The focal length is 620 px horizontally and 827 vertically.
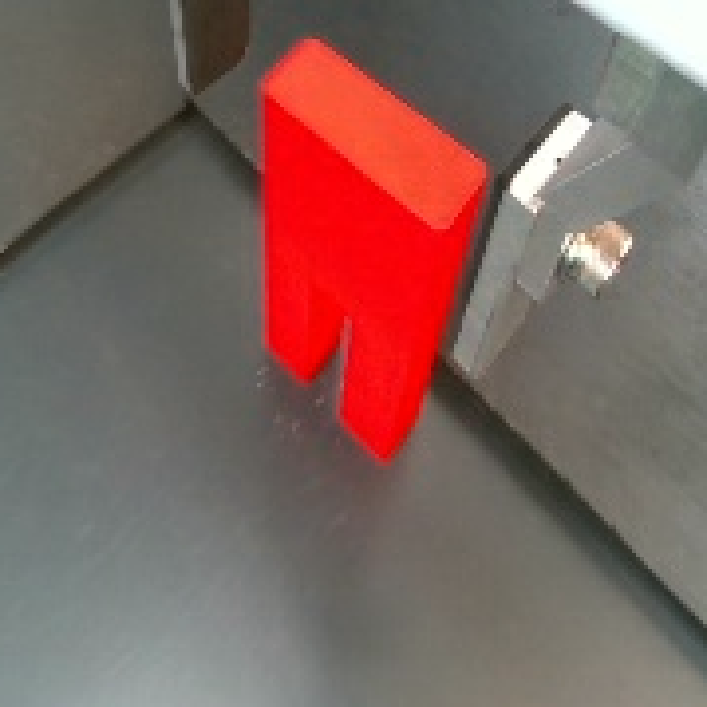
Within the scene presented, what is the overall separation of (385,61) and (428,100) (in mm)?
24

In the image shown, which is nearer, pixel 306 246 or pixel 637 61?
pixel 637 61

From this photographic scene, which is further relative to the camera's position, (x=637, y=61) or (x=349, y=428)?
(x=349, y=428)

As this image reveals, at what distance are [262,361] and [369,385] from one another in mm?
57

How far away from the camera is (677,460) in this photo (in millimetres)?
219

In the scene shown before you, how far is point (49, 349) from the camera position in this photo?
0.244 metres

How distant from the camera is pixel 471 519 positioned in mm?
236

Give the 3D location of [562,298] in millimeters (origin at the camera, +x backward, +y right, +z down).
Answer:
(-231, 75, -15)

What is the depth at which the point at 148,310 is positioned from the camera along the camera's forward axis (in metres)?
0.257

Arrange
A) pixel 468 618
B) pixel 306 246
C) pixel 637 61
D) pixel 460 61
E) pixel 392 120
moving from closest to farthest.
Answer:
pixel 637 61
pixel 392 120
pixel 306 246
pixel 468 618
pixel 460 61

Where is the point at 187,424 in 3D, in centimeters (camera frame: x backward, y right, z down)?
(-23.8, -6.5, 2.1)

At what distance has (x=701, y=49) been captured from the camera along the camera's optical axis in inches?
2.65

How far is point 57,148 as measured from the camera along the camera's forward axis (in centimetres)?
26.2

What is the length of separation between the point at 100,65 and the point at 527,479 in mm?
228

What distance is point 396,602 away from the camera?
22.0cm

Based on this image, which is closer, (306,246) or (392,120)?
(392,120)

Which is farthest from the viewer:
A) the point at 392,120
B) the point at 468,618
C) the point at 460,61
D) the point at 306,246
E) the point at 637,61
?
the point at 460,61

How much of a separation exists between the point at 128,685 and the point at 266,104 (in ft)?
0.476

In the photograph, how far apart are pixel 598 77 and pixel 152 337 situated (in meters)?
0.187

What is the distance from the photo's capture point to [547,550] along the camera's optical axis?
0.769 feet

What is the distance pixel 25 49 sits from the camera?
0.816 ft

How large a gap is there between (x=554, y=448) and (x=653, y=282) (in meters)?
0.055

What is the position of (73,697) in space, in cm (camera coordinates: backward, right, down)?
(-19.5, -9.0, 8.3)
